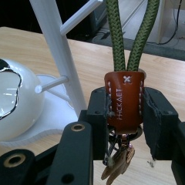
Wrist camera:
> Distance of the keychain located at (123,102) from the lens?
82 mm
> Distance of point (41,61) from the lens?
462 mm
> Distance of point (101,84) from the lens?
370 mm
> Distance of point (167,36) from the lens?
1570 mm
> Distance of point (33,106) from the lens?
265 mm
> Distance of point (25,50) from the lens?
513 mm
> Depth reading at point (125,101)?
82 mm
